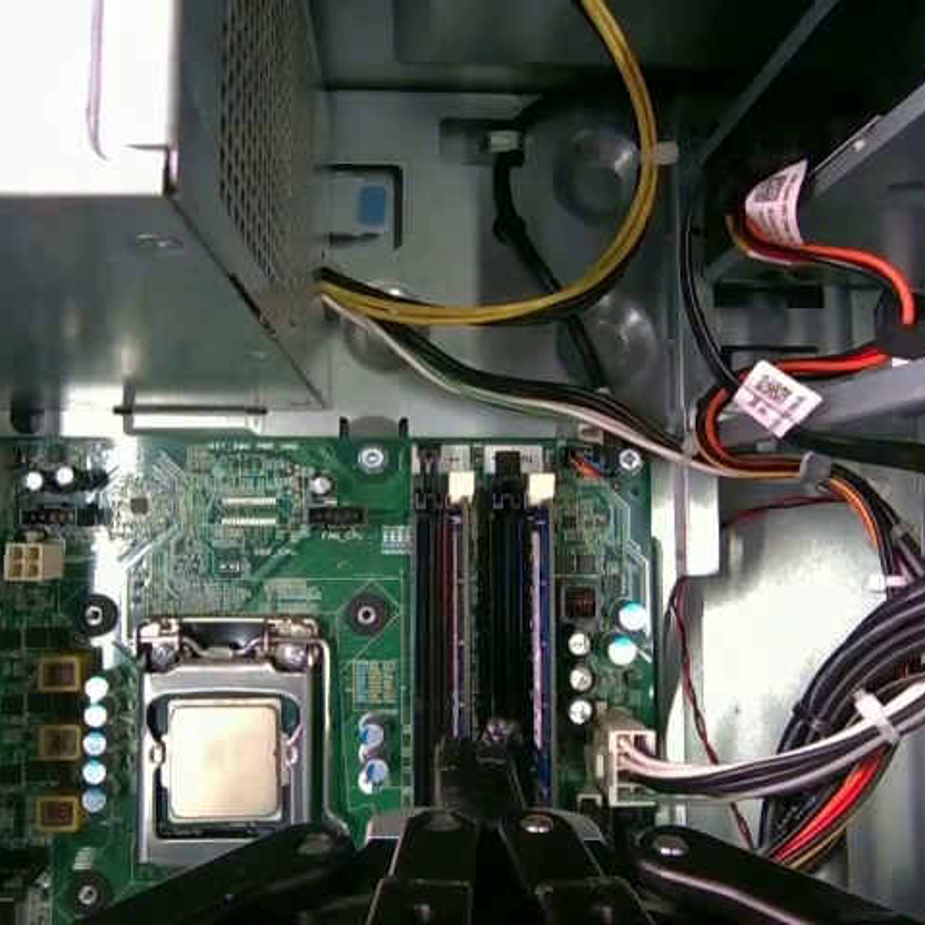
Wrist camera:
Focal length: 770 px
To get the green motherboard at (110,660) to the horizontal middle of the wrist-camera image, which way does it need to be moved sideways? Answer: right
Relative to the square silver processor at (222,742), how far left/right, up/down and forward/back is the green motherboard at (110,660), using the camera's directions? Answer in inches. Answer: 1.3 inches to the left; 0.8 inches up; 0.2 inches forward
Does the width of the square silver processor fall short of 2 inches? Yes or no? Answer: yes
